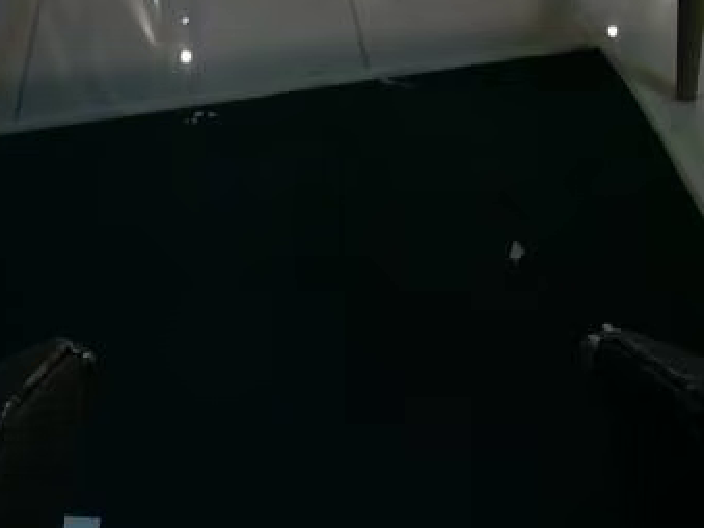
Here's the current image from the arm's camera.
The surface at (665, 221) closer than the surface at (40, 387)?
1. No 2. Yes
1
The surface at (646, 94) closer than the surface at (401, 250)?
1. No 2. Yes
1
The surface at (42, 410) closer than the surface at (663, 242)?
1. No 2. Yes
2
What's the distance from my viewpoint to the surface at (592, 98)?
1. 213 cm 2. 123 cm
2
